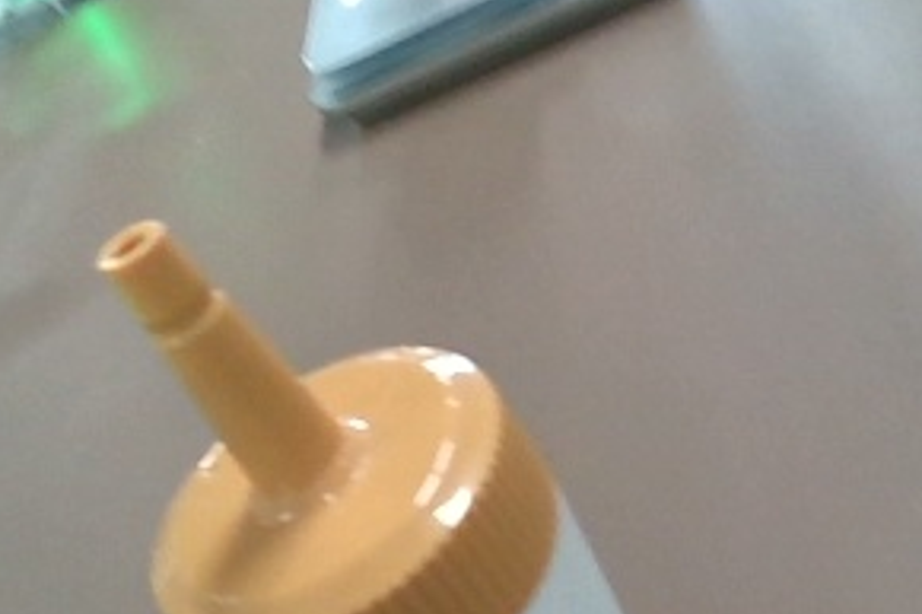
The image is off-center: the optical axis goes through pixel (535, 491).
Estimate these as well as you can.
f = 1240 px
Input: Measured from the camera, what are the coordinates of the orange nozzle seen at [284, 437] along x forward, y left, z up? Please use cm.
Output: (15.0, 3.0, 0.7)
